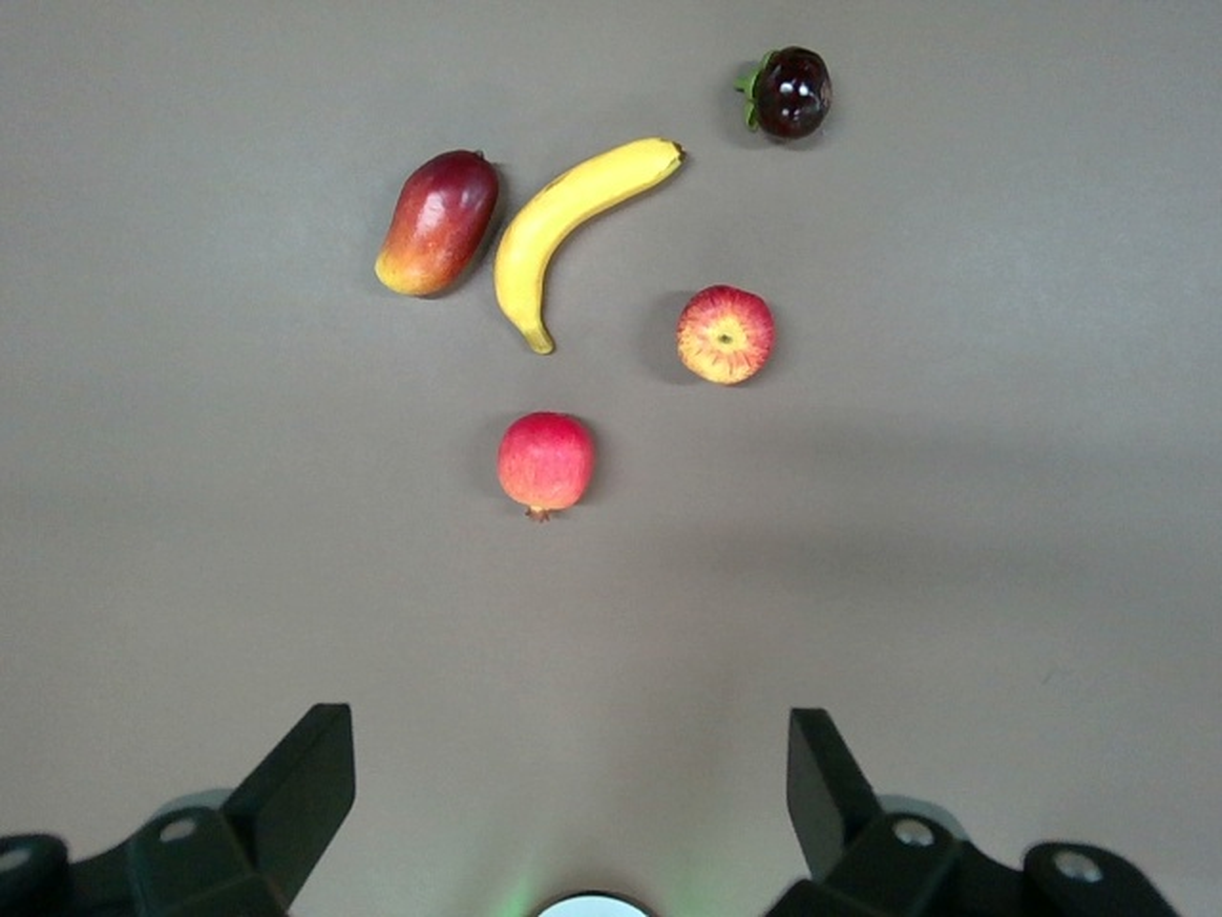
The apple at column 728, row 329 remains still. In the picture, must the dark maroon fruit at column 787, row 90 travel down or up to get to it?
=> down
Moving the banana toward the dark maroon fruit at column 787, row 90: is that a move to the left or to the right in this view?
=> right
Does the apple come in narrower than 5 inches? Answer yes or no.
=> yes
Would you say the dark maroon fruit at column 787, row 90 is narrower than 6 inches? Answer yes or no.
=> yes
I need the image direction: is the banana up or down from the apple in this shot?
=> up
